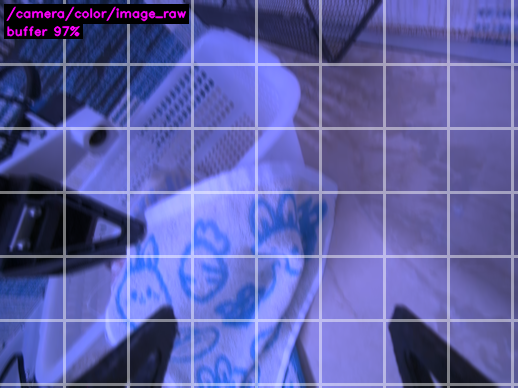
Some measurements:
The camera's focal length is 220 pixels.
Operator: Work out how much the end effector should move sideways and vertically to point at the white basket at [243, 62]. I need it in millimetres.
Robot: Left: 40 millimeters, then up: 99 millimeters.
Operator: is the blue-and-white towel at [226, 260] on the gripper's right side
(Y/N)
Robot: N.
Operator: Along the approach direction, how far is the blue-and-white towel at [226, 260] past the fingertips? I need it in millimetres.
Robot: Approximately 66 millimeters.
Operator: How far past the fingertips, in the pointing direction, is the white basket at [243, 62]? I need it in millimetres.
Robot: Approximately 218 millimeters.
